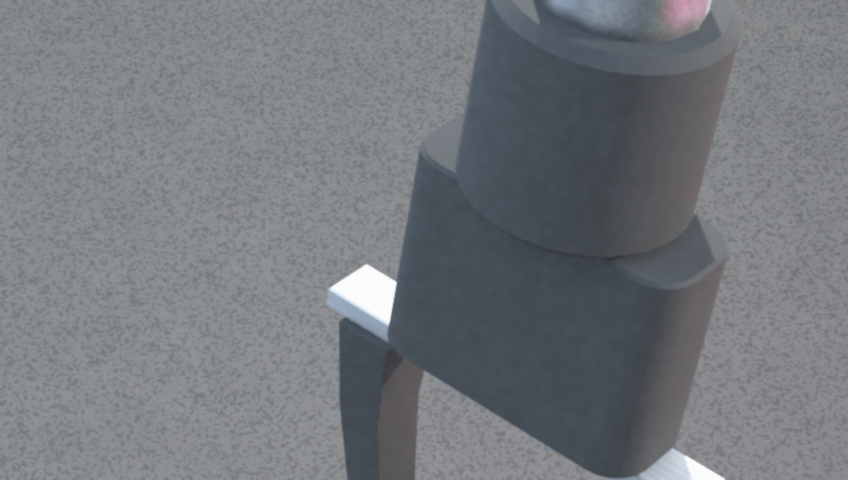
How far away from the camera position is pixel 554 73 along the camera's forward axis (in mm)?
522

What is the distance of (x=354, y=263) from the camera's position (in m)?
2.427

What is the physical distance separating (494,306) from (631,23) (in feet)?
0.294

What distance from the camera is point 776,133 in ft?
8.559

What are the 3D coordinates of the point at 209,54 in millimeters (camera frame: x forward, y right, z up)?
(2699, -237, 205)

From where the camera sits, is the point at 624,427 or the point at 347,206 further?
the point at 347,206

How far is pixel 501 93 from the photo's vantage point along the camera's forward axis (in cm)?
53.5

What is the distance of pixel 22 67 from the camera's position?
8.769 feet

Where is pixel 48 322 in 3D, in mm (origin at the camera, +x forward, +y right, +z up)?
(2349, -361, -79)

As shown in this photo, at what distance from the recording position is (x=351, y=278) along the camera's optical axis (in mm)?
629

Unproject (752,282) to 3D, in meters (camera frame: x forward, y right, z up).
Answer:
(2.417, 0.325, -0.042)

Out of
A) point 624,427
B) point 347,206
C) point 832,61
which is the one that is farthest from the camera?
point 832,61

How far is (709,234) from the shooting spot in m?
0.565

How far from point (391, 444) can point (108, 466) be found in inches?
62.55

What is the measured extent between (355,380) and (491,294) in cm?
6.7

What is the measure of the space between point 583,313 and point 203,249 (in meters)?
1.895

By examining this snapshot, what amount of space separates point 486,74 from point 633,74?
0.123 ft

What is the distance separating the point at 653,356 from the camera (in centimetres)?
55.8

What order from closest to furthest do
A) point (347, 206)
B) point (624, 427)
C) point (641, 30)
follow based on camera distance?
point (641, 30) → point (624, 427) → point (347, 206)

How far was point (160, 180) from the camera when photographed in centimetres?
252.3

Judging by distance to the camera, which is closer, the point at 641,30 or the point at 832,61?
the point at 641,30

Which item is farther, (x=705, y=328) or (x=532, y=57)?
(x=705, y=328)

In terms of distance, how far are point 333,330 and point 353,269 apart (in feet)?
0.306
